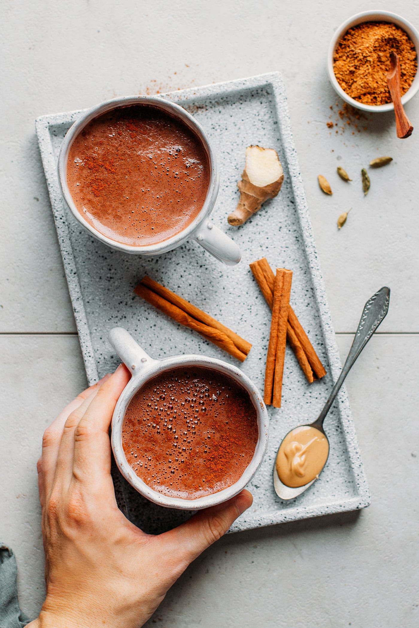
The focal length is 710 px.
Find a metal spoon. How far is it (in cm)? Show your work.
Location: (358, 345)
Edges: (281, 498), (386, 289)
Apparent size = sqrt((386 - 281)^2 + (498 - 289)^2) = 234 px
Physical size: about 14.6 cm
Depth = focal length * physical size / apparent size = 710 * 14.6 / 234 = 44.3 cm
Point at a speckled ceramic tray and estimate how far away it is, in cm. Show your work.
Location: (221, 296)
Edges: (165, 95), (288, 518)
Apparent size = sqrt((288 - 165)^2 + (518 - 95)^2) = 441 px
Physical size: about 27.4 cm
Depth = focal length * physical size / apparent size = 710 * 27.4 / 441 = 44.1 cm
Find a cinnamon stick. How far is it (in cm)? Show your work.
Location: (277, 338)
Edges: (269, 405), (283, 268)
Apparent size = sqrt((283 - 269)^2 + (405 - 268)^2) = 138 px
Physical size: about 8.4 cm
Depth = focal length * physical size / apparent size = 710 * 8.4 / 138 = 43.2 cm
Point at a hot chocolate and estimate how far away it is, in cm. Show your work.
Location: (138, 174)
Edges: (71, 144), (202, 204)
Apparent size = sqrt((202 - 71)^2 + (204 - 144)^2) = 144 px
Physical size: about 8.1 cm
Depth = focal length * physical size / apparent size = 710 * 8.1 / 144 = 39.9 cm
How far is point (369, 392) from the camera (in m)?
0.461
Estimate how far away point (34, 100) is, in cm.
45.3
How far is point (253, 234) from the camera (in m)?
0.444
